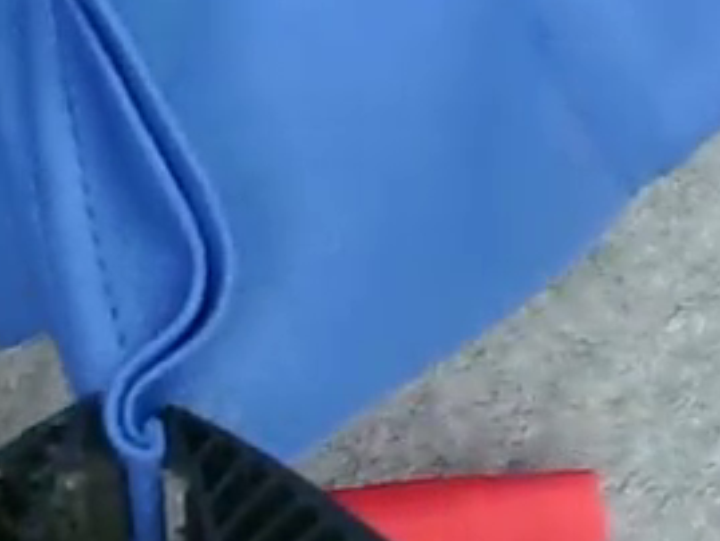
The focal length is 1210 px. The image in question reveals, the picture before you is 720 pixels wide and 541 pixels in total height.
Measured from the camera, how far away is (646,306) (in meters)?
0.260

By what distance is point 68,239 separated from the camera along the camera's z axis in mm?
145

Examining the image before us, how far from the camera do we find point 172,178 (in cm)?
14.7

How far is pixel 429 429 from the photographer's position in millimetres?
247

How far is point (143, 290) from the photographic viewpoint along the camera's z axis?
14.9cm

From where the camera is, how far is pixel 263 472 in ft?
0.394

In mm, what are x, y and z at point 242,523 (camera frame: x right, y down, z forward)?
(-11, 23, 112)

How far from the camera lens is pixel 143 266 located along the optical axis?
149mm

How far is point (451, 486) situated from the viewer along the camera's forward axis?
0.248m

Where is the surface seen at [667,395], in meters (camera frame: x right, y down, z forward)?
(0.066, 0.027, 0.271)

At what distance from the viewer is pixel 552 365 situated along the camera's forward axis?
0.255m

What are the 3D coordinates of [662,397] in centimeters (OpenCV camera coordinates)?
(6.4, 2.7, 27.0)
